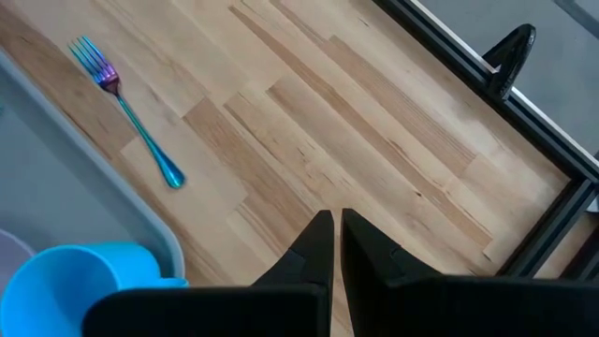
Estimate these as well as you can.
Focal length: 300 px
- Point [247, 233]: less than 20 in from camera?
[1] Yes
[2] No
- [1]
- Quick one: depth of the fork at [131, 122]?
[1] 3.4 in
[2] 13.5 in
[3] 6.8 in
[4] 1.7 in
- [2]
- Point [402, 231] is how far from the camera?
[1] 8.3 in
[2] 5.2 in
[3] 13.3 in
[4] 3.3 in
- [3]
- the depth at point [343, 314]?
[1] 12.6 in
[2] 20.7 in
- [1]
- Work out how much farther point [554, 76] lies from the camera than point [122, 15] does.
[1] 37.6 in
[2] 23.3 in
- [1]
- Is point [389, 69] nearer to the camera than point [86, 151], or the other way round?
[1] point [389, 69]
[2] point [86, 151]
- [2]
